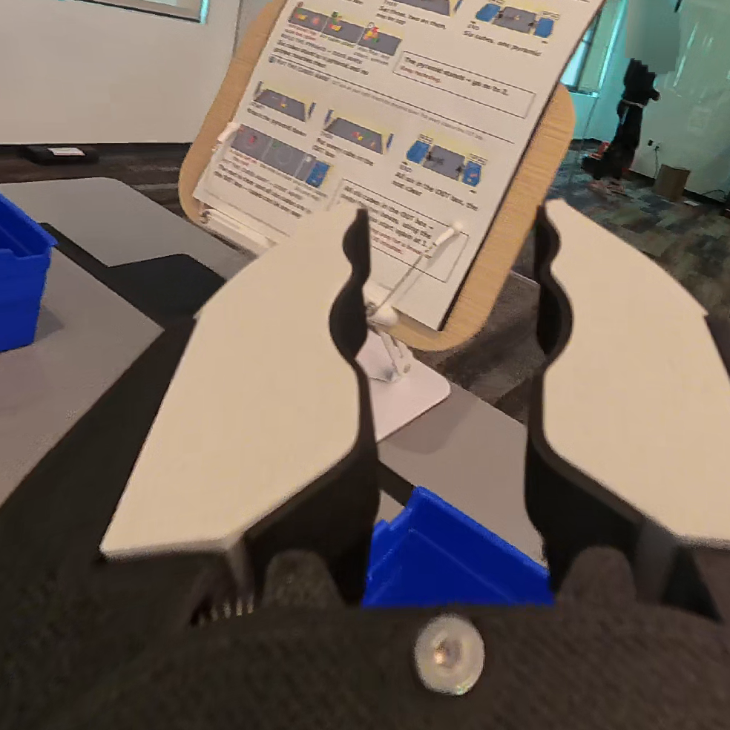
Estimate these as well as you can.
Give me the depth of the spot at pixel x=445, y=539. [centimeters] A rough figure will do.
36 cm
Give me the depth of the spot at pixel x=389, y=316. [centimeters] A rough figure will do.
45 cm
Give me the depth of the spot at pixel x=267, y=430. [centimeters] A rough figure will do.
8 cm
Give me the depth of the spot at pixel x=47, y=323. [centimeters] A rough figure will do.
61 cm
Give me the depth of the spot at pixel x=285, y=654. [centimeters] A rough figure will do.
6 cm
Give me the depth of the spot at pixel x=61, y=607. [centimeters] A rough figure will do.
7 cm
From the spot at pixel x=61, y=607, how far is the spot at pixel x=47, y=323 in centimeters? A rough figure will do.
61 cm
